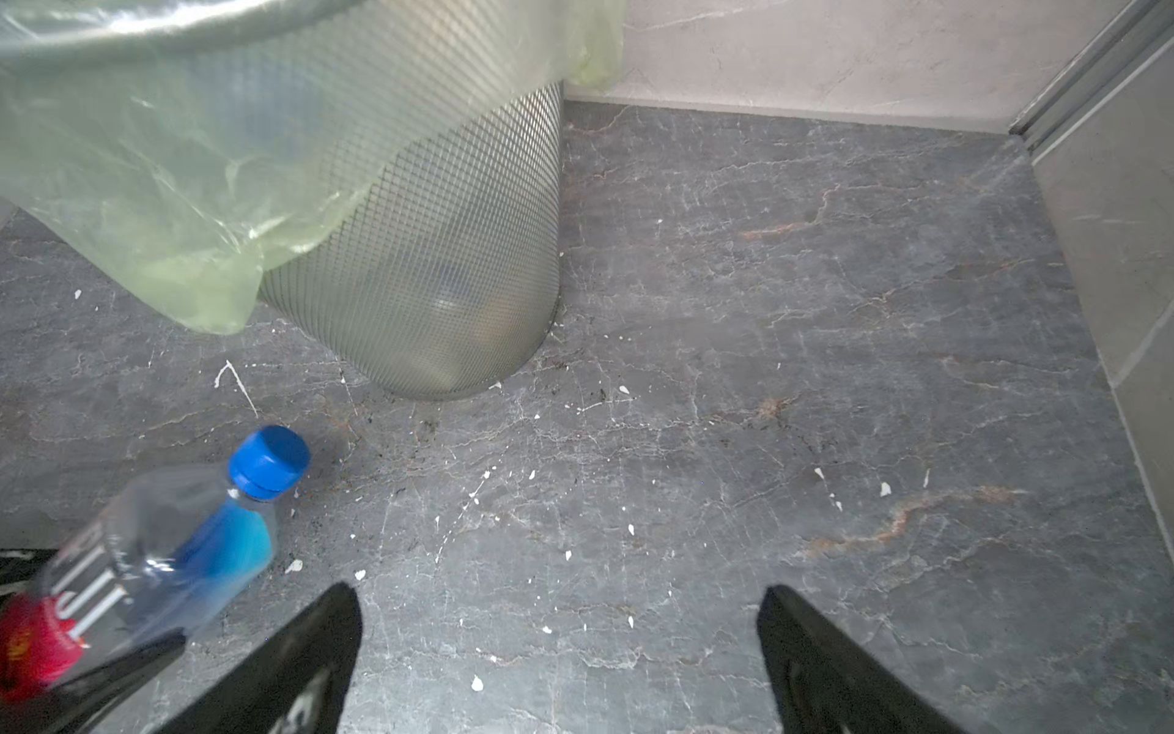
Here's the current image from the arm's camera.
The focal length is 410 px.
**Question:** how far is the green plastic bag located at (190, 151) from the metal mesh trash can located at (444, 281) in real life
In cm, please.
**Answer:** 11.0 cm.

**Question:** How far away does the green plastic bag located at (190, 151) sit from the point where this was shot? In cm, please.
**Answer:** 11.1 cm.

